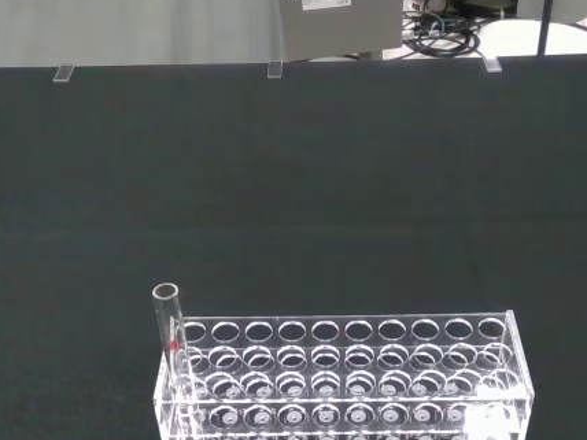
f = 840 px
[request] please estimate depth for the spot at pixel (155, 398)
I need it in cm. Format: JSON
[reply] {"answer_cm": 56}
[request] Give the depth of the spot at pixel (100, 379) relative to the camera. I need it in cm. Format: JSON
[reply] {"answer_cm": 66}
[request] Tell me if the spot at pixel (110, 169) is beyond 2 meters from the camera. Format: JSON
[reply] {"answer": false}
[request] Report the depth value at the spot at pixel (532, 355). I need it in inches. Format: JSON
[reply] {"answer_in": 26}
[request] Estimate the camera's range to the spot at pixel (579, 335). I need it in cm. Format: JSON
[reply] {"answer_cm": 68}
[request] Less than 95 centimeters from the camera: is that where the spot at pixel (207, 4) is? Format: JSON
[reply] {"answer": false}
